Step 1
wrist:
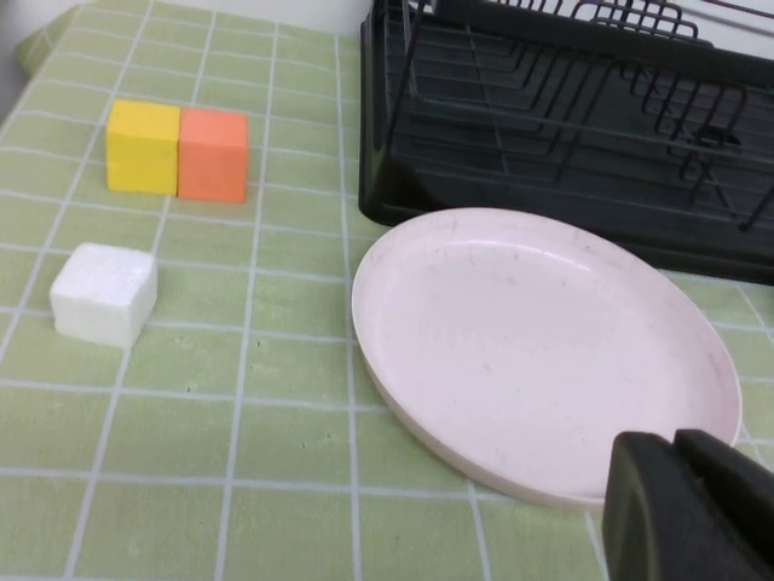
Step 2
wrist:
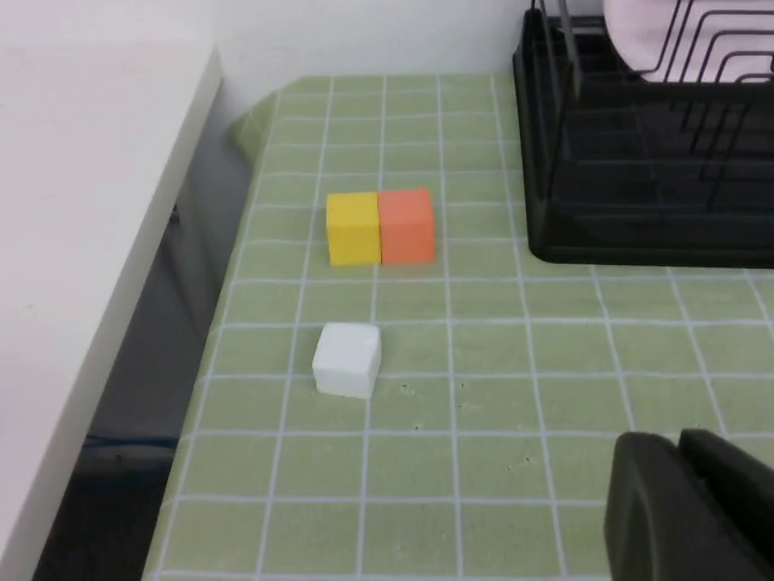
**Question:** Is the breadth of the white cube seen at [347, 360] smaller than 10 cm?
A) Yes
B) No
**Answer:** A

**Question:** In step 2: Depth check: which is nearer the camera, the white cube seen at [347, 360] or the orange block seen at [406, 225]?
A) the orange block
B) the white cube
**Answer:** B

